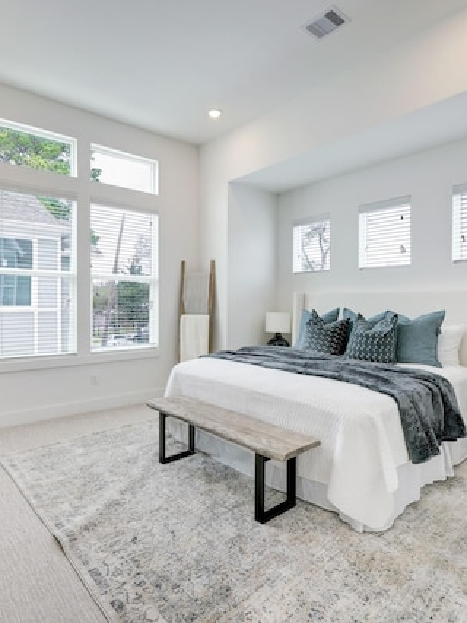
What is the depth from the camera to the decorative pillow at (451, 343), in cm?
336.1
